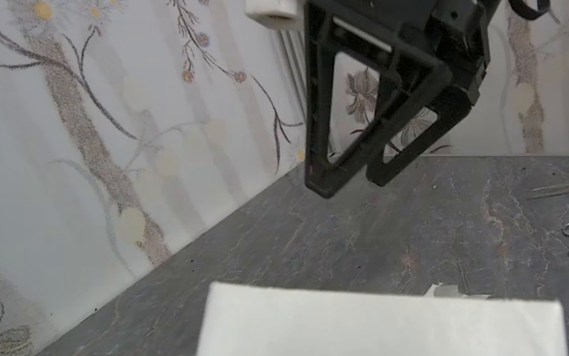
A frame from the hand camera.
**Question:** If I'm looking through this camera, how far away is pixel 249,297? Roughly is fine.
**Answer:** Roughly 8 cm.

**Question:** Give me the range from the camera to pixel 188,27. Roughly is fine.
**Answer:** Depth: 72 cm.

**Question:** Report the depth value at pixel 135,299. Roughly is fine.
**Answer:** Around 55 cm.

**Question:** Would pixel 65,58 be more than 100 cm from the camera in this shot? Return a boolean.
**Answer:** false

